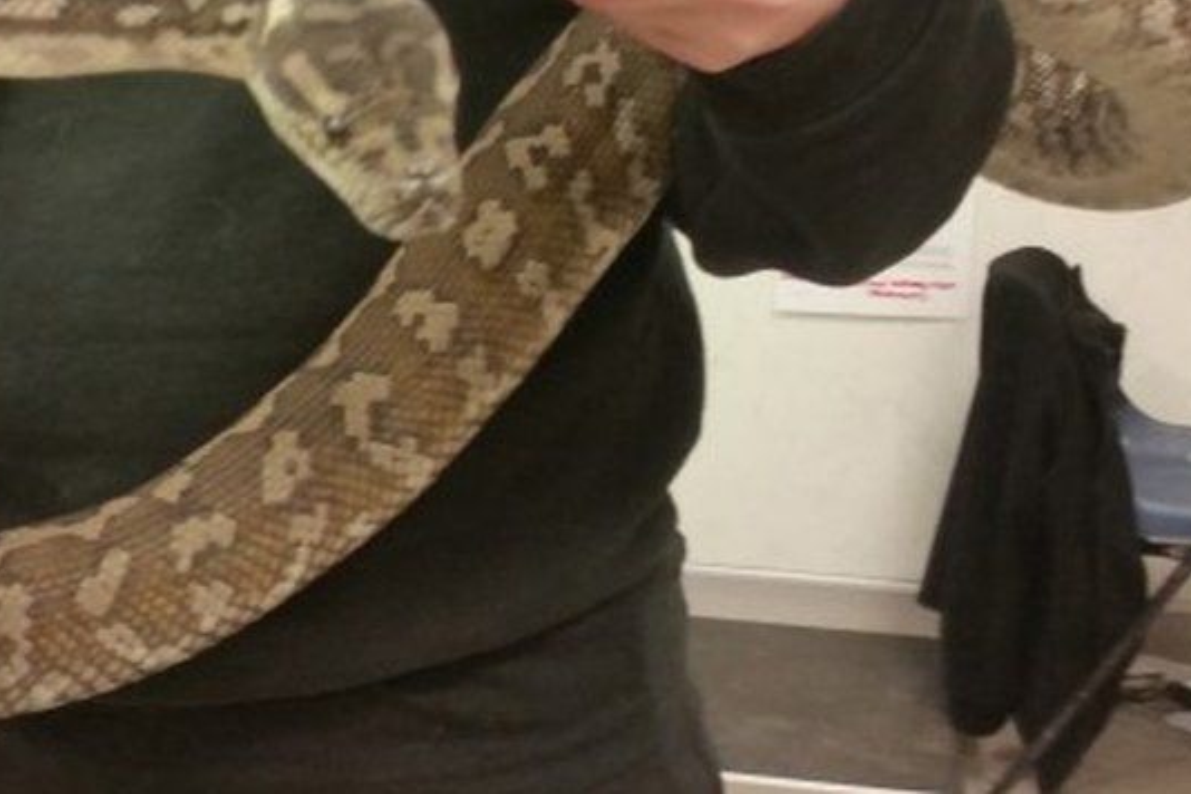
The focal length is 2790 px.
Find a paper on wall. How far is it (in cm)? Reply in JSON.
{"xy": [899, 282], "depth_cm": 289.8}
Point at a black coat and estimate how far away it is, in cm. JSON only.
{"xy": [1035, 516], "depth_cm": 253.7}
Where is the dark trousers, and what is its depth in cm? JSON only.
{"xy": [360, 734], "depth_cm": 117.8}
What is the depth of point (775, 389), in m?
2.986
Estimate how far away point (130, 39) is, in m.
1.122
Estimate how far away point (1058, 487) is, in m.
2.482
